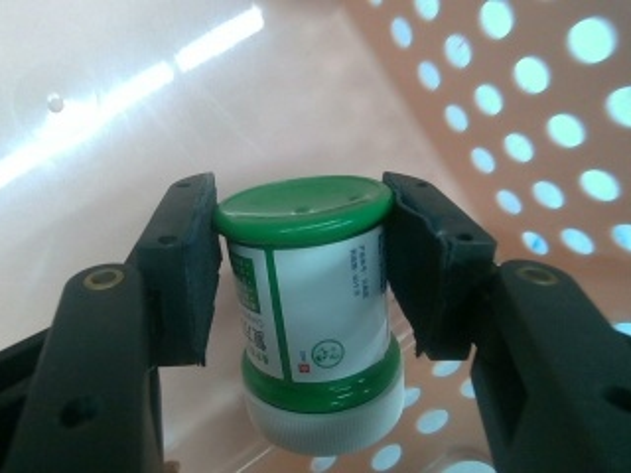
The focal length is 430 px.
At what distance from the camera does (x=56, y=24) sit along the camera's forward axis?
12.9cm

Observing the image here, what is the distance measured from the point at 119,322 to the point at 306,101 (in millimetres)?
103

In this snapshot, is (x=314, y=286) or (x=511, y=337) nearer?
(x=511, y=337)

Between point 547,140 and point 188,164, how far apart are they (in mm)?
101

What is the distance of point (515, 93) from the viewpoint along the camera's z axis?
0.108 meters

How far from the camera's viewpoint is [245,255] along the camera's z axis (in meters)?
0.092

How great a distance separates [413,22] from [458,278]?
3.07 inches

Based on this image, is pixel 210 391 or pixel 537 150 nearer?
pixel 537 150

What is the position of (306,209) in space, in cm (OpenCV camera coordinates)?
(-0.2, -0.6, 9.4)

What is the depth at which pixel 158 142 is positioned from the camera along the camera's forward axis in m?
0.135

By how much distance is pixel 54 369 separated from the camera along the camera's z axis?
0.054 meters

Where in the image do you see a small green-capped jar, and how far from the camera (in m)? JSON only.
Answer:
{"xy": [310, 304], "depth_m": 0.092}

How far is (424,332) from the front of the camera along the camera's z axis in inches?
3.48

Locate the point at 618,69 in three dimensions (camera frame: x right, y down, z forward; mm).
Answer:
(57, -31, 86)

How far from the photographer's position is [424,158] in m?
0.151

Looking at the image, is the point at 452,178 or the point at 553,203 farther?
the point at 452,178

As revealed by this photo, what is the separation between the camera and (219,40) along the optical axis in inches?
5.45

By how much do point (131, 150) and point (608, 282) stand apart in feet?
0.463
